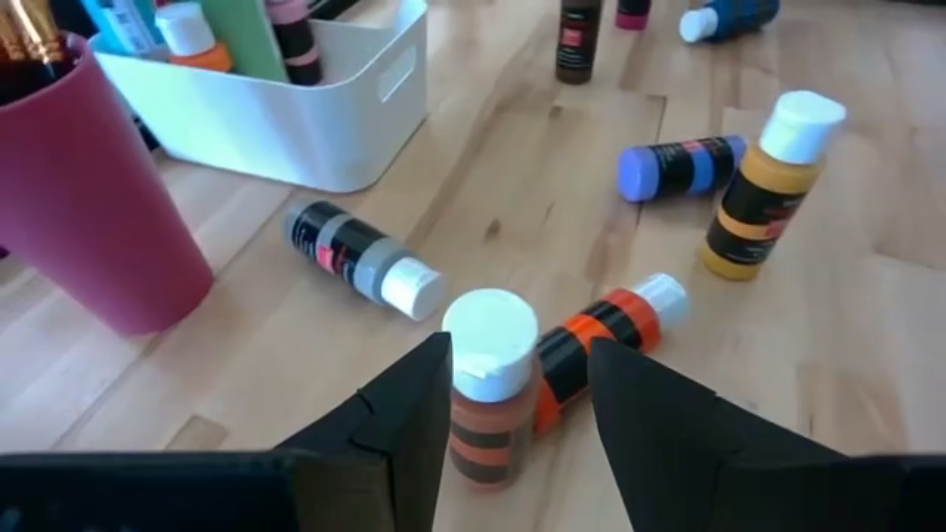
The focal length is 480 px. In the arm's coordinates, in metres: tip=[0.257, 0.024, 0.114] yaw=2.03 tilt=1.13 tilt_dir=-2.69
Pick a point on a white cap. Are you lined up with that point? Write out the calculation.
White cap: pixel (485, 387)
Spot straight below the gripper: (497, 521)
Gap right in the image ~ -0.008 m
Gap up in the image ~ 0.007 m
Image right, in the arm's axes = (cos(yaw), sin(yaw)) = (cos(2.03), sin(2.03)) = (-0.443, 0.896)
Image up, in the arm's axes = (-sin(yaw), cos(yaw)) = (-0.896, -0.443)
Move = gap right * image right + gap up * image up = -0.008 * (-0.443, 0.896) + 0.007 * (-0.896, -0.443) = (-0.003, -0.010) m
Target = tip + move = (0.257, 0.024) + (-0.003, -0.010) = (0.254, 0.014) m
Length of the move = sqrt((-0.003)**2 + (-0.010)**2) = 0.010 m
Lined up (within 0.02 m)? 0.010 < 0.02, so yes
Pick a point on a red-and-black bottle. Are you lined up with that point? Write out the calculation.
Red-and-black bottle: pixel (566, 362)
Spot straight below the gripper: (497, 521)
Gap right in the image ~ 0.028 m
Gap up in the image ~ 0.050 m
Image right, in the arm's axes = (cos(yaw), sin(yaw)) = (cos(2.03), sin(2.03)) = (-0.443, 0.896)
Image up, in the arm's axes = (-sin(yaw), cos(yaw)) = (-0.896, -0.443)
Move = gap right * image right + gap up * image up = 0.028 * (-0.443, 0.896) + 0.050 * (-0.896, -0.443) = (-0.057, 0.003) m
Target = tip + move = (0.257, 0.024) + (-0.057, 0.003) = (0.200, 0.027) m
Length of the move = sqrt((-0.057)**2 + 0.003**2) = 0.057 m
Lined up (within 0.02 m)? 0.057 >= 0.02, so no
